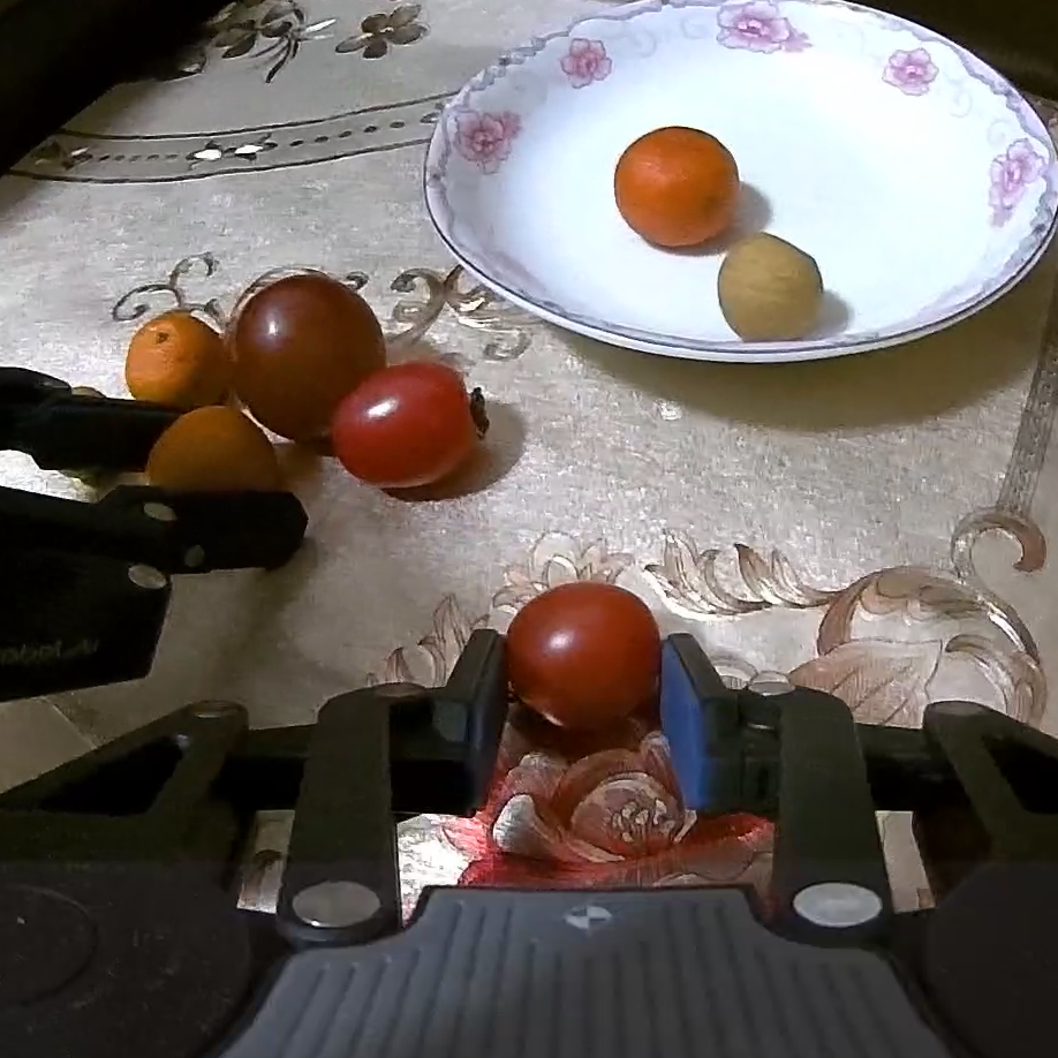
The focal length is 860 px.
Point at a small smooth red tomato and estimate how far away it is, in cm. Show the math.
Location: (583, 656)
Opposite edges: (583, 582), (583, 732)
Size in the image = 732 - 582 = 150 px
Real size: about 2.6 cm
Depth = focal length * real size / size in the image = 860 * 2.6 / 150 = 14.9 cm
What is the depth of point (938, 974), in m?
0.045
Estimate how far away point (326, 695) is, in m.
0.177
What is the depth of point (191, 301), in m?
0.260
